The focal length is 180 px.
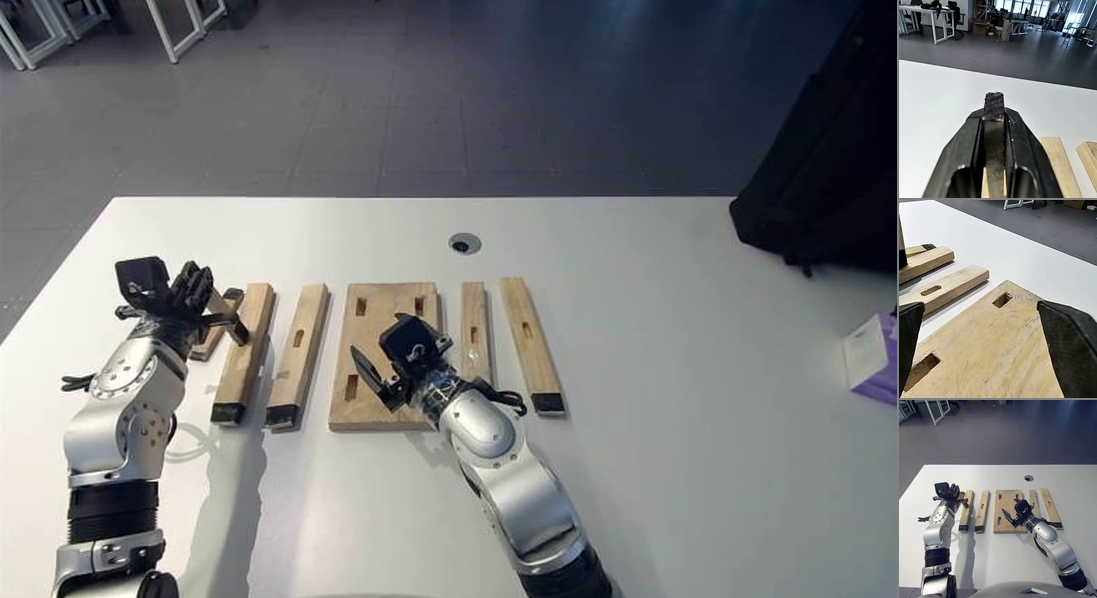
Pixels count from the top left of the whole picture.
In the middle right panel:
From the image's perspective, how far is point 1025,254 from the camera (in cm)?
42.7

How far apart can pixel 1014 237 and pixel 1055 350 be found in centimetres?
45.7

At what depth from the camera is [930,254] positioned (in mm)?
314

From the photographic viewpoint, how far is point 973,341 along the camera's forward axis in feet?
0.61

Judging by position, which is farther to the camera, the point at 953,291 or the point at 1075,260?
the point at 1075,260

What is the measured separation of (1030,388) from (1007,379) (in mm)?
21

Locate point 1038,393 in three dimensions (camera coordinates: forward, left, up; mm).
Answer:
(160, -35, -82)

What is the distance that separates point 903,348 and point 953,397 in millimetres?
89

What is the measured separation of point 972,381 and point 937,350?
0.151 feet

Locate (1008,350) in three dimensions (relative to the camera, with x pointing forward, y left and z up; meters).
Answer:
(0.186, -0.010, -0.053)

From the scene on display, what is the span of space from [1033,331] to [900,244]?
0.729 feet

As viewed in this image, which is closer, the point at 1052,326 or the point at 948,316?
the point at 1052,326

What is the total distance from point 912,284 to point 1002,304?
0.15 m

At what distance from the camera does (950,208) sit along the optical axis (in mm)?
610

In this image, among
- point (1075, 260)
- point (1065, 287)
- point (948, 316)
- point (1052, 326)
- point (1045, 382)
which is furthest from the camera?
point (1075, 260)

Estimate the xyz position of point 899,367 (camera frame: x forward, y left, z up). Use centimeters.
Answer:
(7.0, 4.1, -2.8)

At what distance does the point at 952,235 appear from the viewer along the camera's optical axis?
443mm

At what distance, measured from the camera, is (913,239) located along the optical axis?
391 mm

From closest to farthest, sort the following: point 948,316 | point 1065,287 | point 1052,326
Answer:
point 1052,326
point 948,316
point 1065,287

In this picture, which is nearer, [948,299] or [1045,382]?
[1045,382]

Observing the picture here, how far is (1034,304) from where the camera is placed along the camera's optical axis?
9.83 inches

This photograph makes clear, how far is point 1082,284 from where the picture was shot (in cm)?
36.7

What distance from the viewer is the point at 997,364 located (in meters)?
0.17
